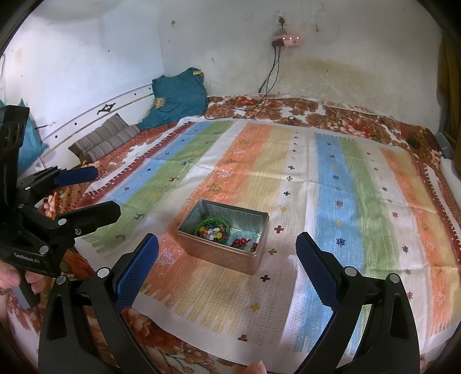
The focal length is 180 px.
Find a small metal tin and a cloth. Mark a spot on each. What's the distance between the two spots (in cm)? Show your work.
Small metal tin: at (241, 218), depth ≈ 33.9 cm
Cloth: at (180, 95), depth ≈ 103.4 cm
Gap across the image ≈ 76.7 cm
Depth gap = 103.4 − 33.9 = 69.5 cm
Distance = √(gap across the image² + depth gap²) = √(76.7² + 69.5²) = 103.5 cm
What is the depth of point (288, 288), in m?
0.244
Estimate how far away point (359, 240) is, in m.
0.294
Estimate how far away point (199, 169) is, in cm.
55.0
